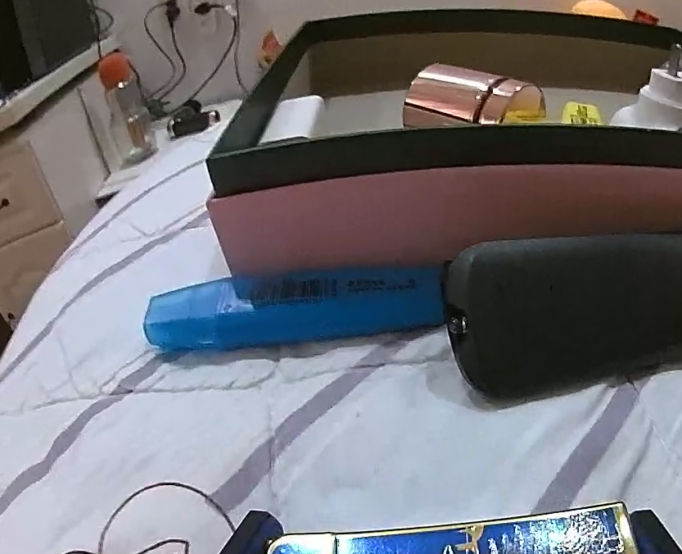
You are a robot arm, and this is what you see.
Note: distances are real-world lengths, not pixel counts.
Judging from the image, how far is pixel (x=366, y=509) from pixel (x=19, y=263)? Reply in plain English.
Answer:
Pixel (x=19, y=263) lies at a distance from pixel (x=366, y=509) of about 1.072 metres.
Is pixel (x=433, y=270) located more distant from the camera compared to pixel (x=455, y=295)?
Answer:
yes
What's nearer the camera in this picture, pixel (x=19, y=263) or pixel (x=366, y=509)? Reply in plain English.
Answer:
Out of pixel (x=19, y=263) and pixel (x=366, y=509), closest to the camera is pixel (x=366, y=509).
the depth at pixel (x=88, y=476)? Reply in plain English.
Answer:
The camera sees pixel (x=88, y=476) at a depth of 0.133 metres.
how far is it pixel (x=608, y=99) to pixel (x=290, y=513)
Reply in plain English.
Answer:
The estimated distance from pixel (x=290, y=513) to pixel (x=608, y=99) is 0.326 metres.
